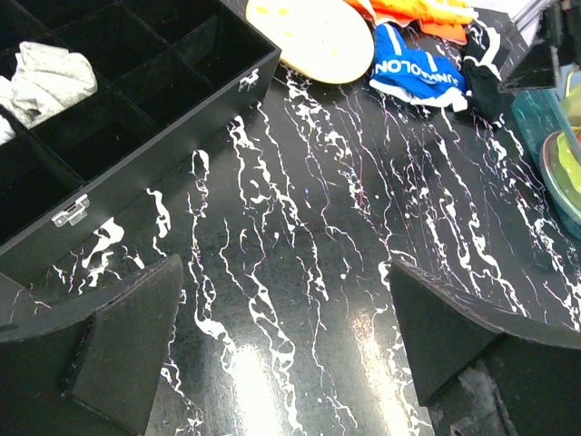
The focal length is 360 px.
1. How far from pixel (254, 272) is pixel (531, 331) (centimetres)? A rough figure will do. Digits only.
32
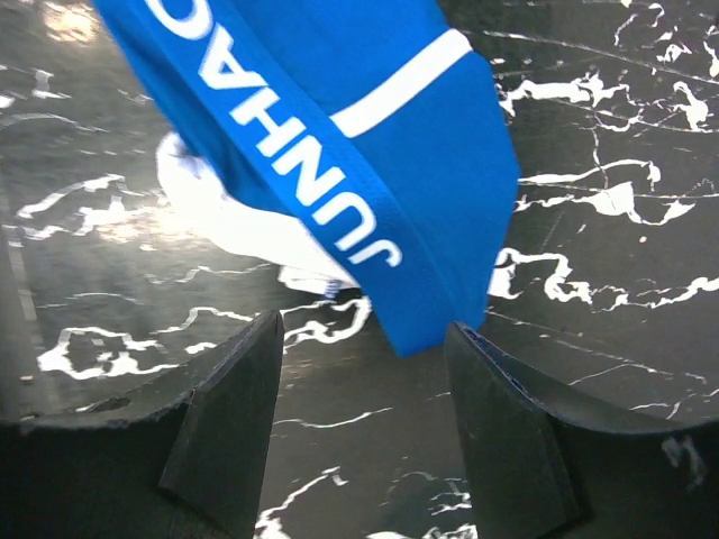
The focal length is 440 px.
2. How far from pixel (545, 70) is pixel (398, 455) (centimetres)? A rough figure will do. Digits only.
18
